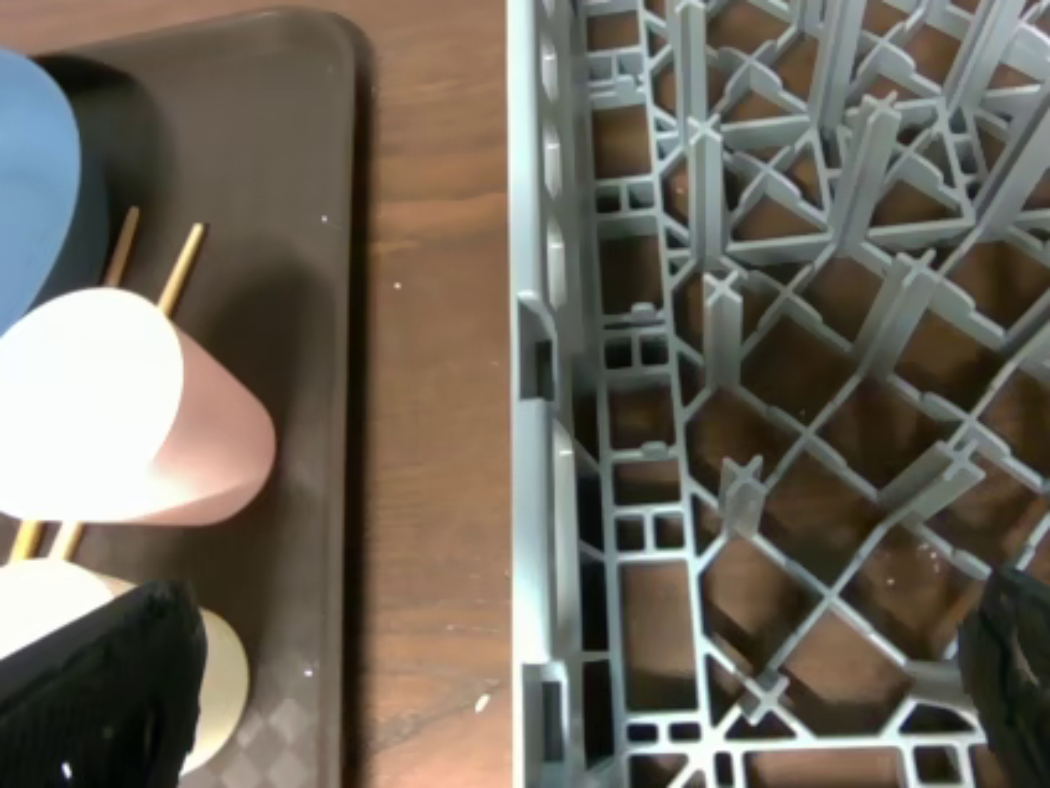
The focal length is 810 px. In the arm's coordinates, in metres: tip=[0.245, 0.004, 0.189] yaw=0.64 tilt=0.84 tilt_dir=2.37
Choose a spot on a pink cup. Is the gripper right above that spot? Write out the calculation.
Pink cup: at (100, 442)
Where the gripper would land: (675, 668)
Offset right in the image ≈ -0.169 m
Offset up in the image ≈ 0.062 m
Image right, in the arm's axes = (cos(yaw), sin(yaw)) = (cos(0.64), sin(0.64)) = (0.802, 0.597)
Image up, in the arm's axes = (-sin(yaw), cos(yaw)) = (-0.597, 0.802)
Move = offset right * image right + offset up * image up = -0.169 * (0.802, 0.597) + 0.062 * (-0.597, 0.802) = (-0.173, -0.051) m
New position = tip + move = (0.245, 0.004) + (-0.173, -0.051) = (0.072, -0.047) m
Distance to move = sqrt((-0.173)^2 + (-0.051)^2) = 0.180 m
Lined up (within 0.02 m)? 0.180 >= 0.02, so no
